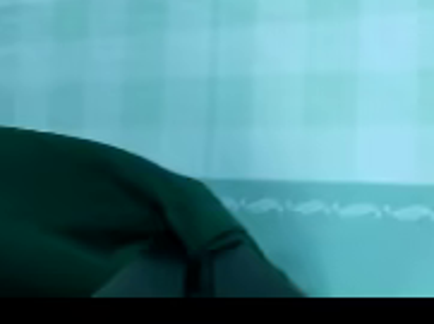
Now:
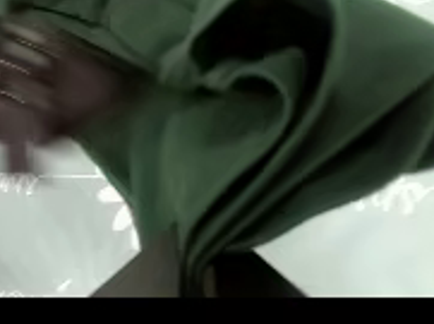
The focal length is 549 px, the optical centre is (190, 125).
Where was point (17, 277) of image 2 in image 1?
out of view
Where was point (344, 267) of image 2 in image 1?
out of view
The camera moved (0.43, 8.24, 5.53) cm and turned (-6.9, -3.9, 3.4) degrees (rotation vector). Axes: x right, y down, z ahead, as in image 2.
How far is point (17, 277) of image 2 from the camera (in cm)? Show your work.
Same point in image 1: out of view, so can't triangulate
Estimated depth ≈ 50.6 cm
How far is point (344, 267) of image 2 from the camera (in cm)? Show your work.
Same point in image 1: out of view, so can't triangulate
Estimated depth ≈ 36.8 cm
